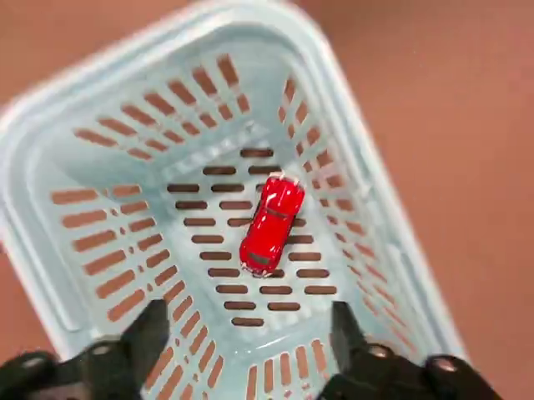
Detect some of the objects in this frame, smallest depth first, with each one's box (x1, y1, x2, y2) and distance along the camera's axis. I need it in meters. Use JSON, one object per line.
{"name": "red toy car", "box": [239, 172, 305, 278], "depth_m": 0.334}
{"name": "light blue plastic basket", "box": [0, 0, 466, 400], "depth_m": 0.339}

